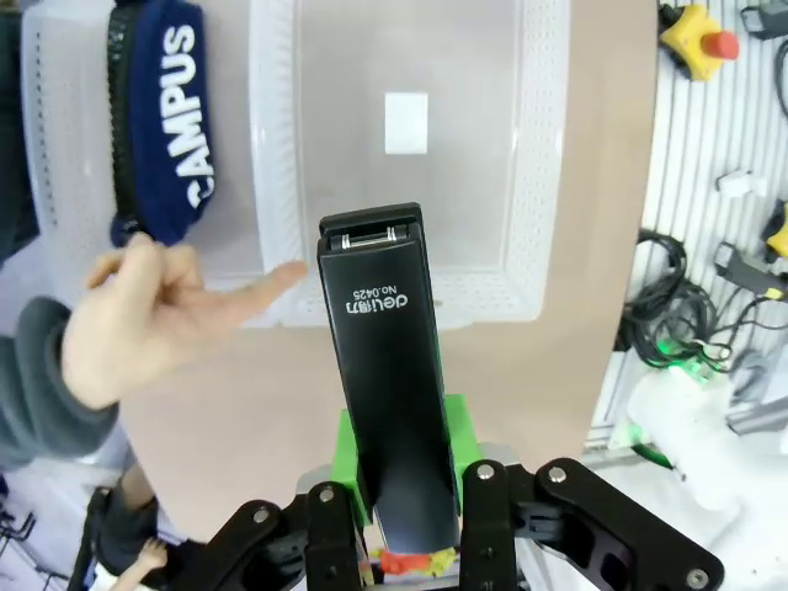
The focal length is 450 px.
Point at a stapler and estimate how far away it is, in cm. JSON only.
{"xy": [384, 371], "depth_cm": 11.8}
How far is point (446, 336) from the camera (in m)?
0.448
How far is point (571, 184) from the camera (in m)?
0.384
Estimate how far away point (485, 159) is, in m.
0.369
